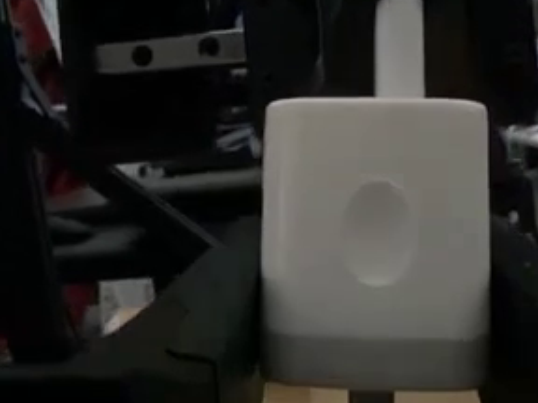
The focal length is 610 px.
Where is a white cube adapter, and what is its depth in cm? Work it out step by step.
Location: (376, 185)
Opposite edges: (375, 99), (375, 389)
Size in pixels = 389 - 99 = 290 px
Real size ≈ 4.0 cm
Distance from the camera = focal length · real size / size in pixels = 610 · 4.0 / 290 = 8.4 cm
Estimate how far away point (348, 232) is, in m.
0.085
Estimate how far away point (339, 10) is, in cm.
11.3
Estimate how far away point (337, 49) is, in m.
0.114
